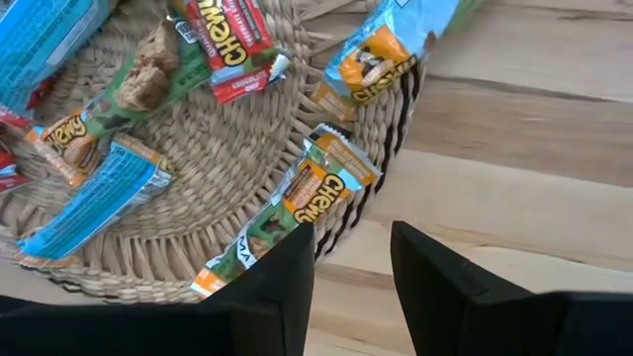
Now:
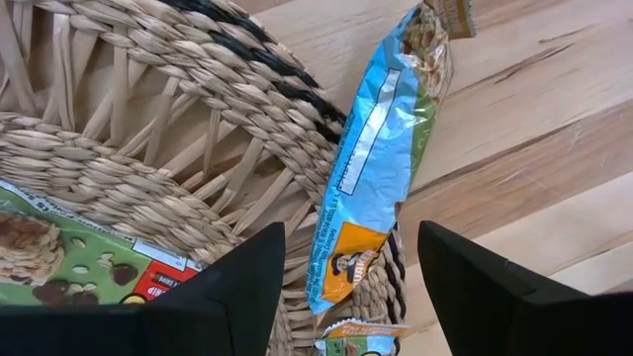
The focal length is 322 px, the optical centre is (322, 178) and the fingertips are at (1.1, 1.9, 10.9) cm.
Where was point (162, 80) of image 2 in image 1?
out of view
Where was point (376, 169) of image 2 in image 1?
out of view
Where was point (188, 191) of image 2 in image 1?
out of view
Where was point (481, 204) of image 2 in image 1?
[493, 129]
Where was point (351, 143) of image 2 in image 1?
out of view
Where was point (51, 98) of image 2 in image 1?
out of view
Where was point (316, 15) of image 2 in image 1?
out of view
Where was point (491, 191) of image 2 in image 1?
[508, 122]
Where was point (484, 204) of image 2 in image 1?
[496, 131]
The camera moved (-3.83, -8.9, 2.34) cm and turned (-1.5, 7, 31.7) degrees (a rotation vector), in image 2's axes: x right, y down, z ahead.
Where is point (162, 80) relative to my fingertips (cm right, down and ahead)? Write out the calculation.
Same point in image 1: out of view, so can't triangulate
Estimated depth ≈ 11.1 cm
Right of the camera = (x − centre x) × depth / focal length = (162 − 322) × 11.1 / 322 = -5.5 cm
Down from the camera = (y − centre y) × depth / focal length = (80 − 178) × 11.1 / 322 = -3.4 cm
From the fingertips = (right, down, depth) − fingertips = (-5.5, -3.4, 11.1) − (1.1, 1.9, 10.9) = (-6.6, -5.3, 0.2) cm
Between the fingers? no
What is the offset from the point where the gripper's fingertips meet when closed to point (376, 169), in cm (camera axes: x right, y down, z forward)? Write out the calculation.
Same point in image 1: out of view, so can't triangulate
Estimated depth ≈ 11.3 cm
Right of the camera = (x − centre x) × depth / focal length = (376 − 322) × 11.3 / 322 = 1.9 cm
Down from the camera = (y − centre y) × depth / focal length = (169 − 178) × 11.3 / 322 = -0.3 cm
From the fingertips = (right, down, depth) − fingertips = (1.9, -0.3, 11.3) − (1.1, 1.9, 10.9) = (0.8, -2.2, 0.4) cm
Between the fingers? no
